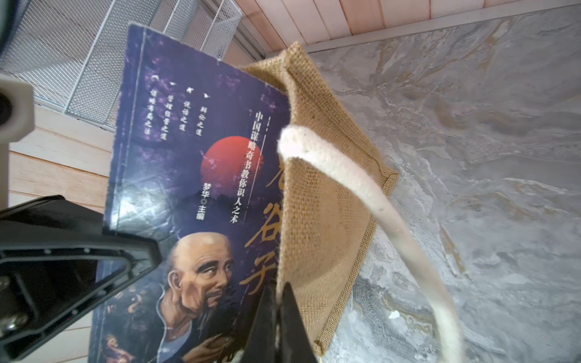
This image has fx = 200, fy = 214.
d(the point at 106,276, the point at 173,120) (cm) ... 8.4
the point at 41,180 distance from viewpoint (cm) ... 39.2
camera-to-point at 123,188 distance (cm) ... 10.1
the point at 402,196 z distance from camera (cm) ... 27.2
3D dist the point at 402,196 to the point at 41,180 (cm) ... 63.7
